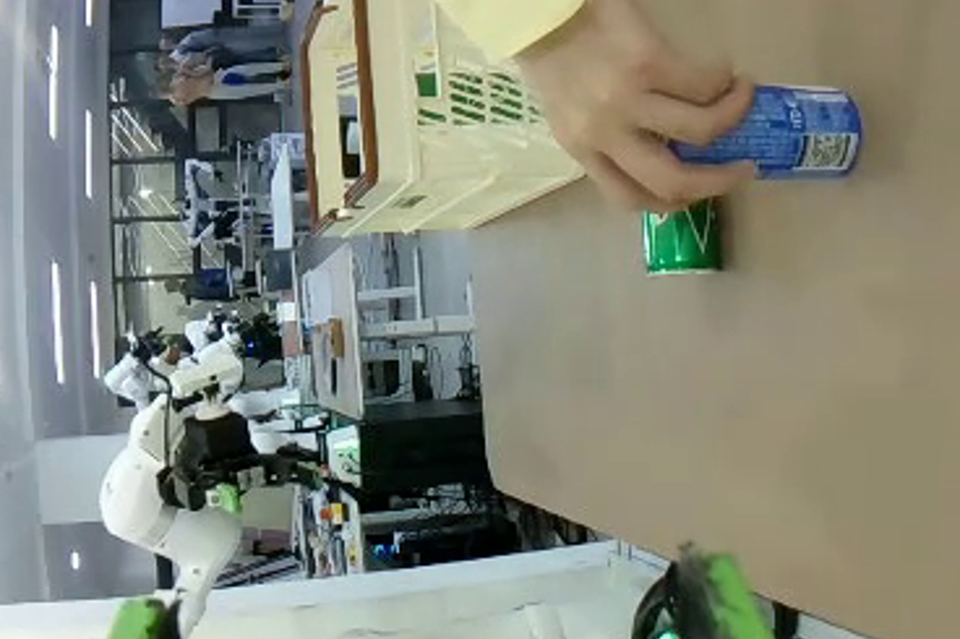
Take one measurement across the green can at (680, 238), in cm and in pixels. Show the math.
Actual size ≈ 5.5 cm
Endpoints: (642, 242), (720, 235)
Size in the image = √((720 - 642)² + (242 - 235)²) = 78 px
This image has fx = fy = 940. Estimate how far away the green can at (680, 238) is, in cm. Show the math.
Distance from the camera = focal length · actual size / size in the image = 940 · 5.5 / 78 = 66.3 cm
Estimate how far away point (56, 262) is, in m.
4.872
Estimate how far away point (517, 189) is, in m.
0.900
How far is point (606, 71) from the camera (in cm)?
42.8
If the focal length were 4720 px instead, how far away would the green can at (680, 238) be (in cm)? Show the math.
Distance from the camera = focal length · actual size / size in the image = 4720 · 5.5 / 78 = 332.8 cm
